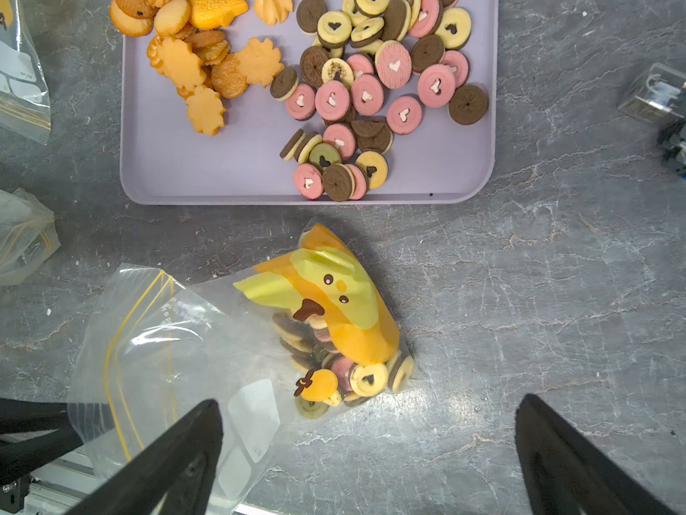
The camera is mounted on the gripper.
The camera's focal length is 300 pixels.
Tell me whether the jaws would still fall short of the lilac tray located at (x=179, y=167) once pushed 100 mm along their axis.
yep
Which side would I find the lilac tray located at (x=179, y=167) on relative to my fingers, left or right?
left
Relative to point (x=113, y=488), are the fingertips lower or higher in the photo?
higher
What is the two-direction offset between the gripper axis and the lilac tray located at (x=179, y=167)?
left: 203 mm, up: 24 mm
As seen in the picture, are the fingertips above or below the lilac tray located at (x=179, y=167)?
below
